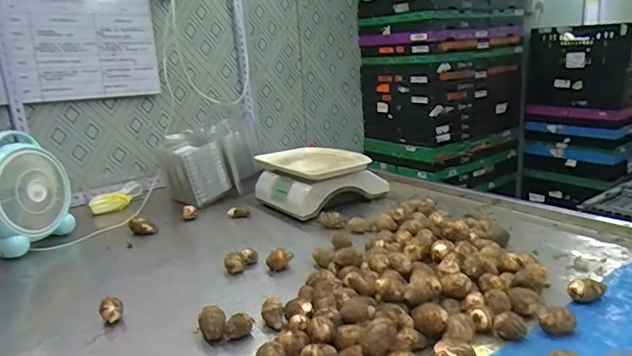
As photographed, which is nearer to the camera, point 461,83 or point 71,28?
point 71,28

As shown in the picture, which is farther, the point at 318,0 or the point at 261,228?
the point at 318,0

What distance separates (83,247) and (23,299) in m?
0.237

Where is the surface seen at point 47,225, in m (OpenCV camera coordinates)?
(-0.616, 0.109, 1.090)

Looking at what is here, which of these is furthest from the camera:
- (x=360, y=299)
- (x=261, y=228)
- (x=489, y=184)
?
(x=489, y=184)

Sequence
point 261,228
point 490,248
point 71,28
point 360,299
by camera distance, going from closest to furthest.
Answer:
point 360,299, point 490,248, point 261,228, point 71,28

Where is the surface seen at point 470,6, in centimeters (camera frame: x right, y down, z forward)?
(56.3, -62.3, 173.3)

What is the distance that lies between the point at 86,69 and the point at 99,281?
2.496 ft

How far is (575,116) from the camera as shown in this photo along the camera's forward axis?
1986 mm

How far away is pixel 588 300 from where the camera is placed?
721 millimetres

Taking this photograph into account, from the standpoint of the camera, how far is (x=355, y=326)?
657 mm

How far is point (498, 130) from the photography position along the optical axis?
2004mm

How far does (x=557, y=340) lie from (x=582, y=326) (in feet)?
0.199

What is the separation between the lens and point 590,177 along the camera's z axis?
6.644ft

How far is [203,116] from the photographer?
1.647 m

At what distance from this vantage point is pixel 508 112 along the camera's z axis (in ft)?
6.585

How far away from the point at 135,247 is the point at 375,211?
1.903 ft

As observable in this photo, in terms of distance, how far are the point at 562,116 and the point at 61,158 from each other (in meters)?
1.896

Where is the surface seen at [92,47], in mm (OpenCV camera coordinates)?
(-669, -391, 1425)

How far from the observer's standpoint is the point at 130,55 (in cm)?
143.3

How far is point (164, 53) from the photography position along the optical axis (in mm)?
1477

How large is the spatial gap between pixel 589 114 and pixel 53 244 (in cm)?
196.9

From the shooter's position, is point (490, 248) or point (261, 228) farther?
point (261, 228)
